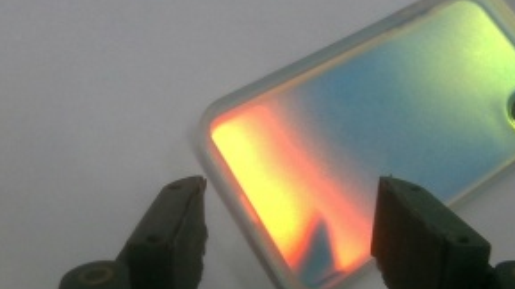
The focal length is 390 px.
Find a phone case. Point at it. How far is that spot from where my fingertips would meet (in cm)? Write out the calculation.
Where the fingertips would meet: at (286, 202), depth ≈ 11.2 cm
Phone case: at (400, 104), depth ≈ 15.0 cm
Forward = object depth - fingertip depth = 15.0 - 11.2 = 3.8 cm
Right of the fingertips ≈ 4.7 cm
Down from the fingertips ≈ -3.6 cm
Straight-line distance = √(forward² + right² + down²) = √(3.8² + 4.7² + (-3.6)²) = 7.0 cm
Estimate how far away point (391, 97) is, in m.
0.150
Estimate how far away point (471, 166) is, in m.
0.146
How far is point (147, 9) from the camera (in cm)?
14.7
